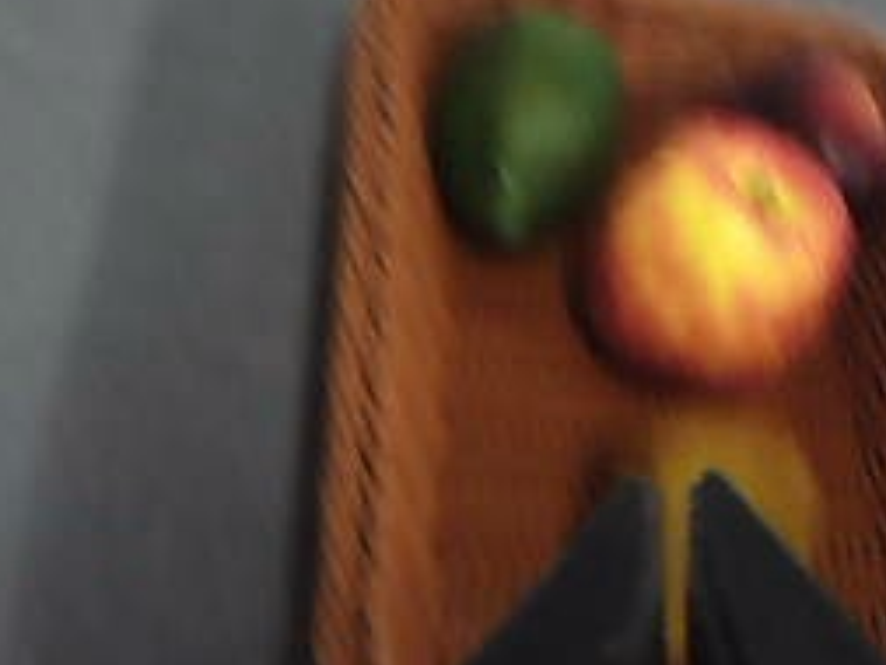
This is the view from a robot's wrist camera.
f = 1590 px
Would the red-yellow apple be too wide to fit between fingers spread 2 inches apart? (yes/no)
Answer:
Yes
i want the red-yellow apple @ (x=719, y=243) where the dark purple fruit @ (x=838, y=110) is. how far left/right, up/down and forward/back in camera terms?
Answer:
Right by 1.5 inches, up by 1.4 inches, forward by 2.4 inches
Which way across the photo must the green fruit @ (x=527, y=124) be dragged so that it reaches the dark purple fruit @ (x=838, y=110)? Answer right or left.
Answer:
Right
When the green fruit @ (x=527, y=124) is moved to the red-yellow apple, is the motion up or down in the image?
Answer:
Down
